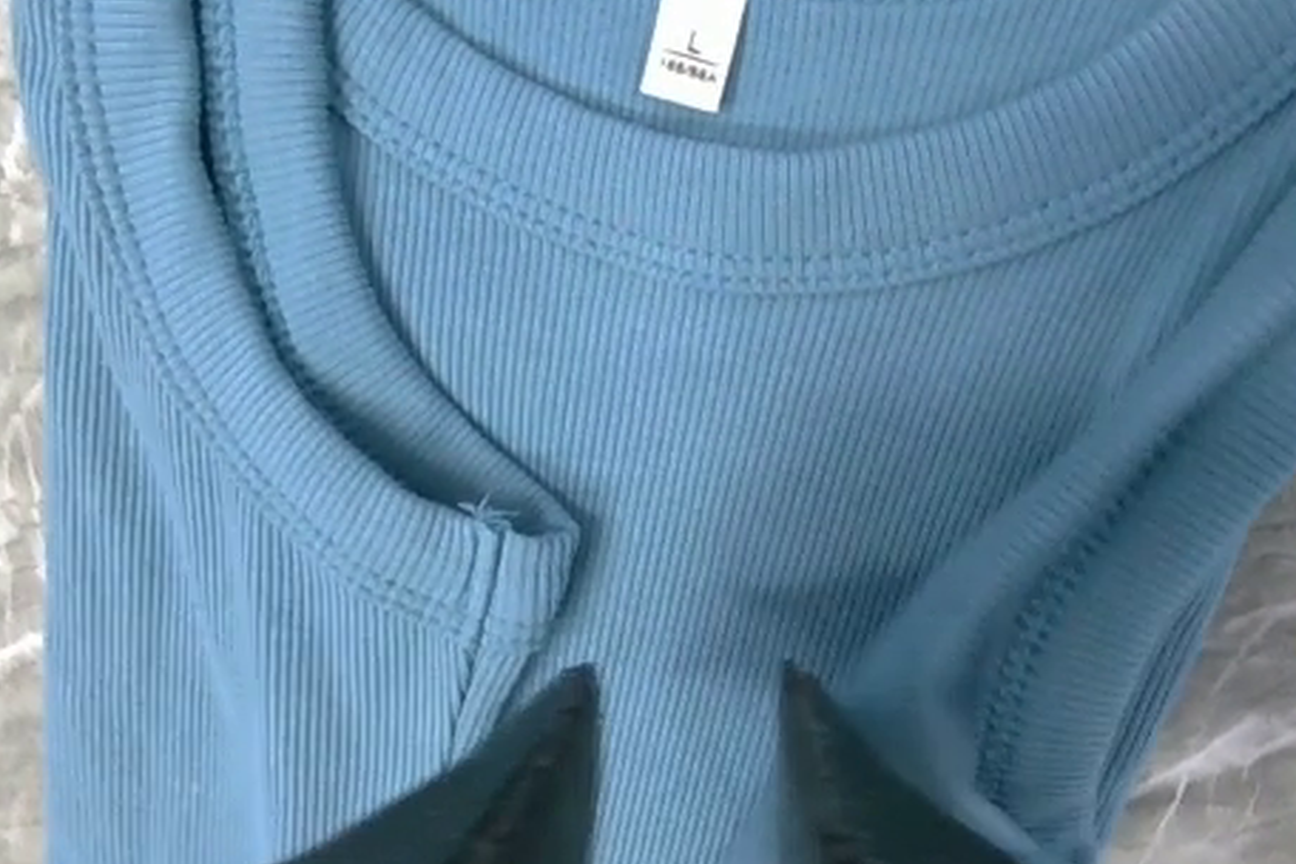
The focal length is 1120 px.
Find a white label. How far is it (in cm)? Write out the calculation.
Position in the image: (697, 9)
Edges: (654, 30), (734, 50)
Span in pixels = sqrt((734 - 654)^2 + (50 - 30)^2) = 82 px
True span ≈ 1.1 cm
Distance from the camera = focal length * true span / span in pixels = 1120 * 1.1 / 82 = 15.0 cm
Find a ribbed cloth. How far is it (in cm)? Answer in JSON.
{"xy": [478, 368], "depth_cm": 17.1}
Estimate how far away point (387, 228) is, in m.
0.17
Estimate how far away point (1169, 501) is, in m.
0.15
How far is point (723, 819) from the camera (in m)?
0.19
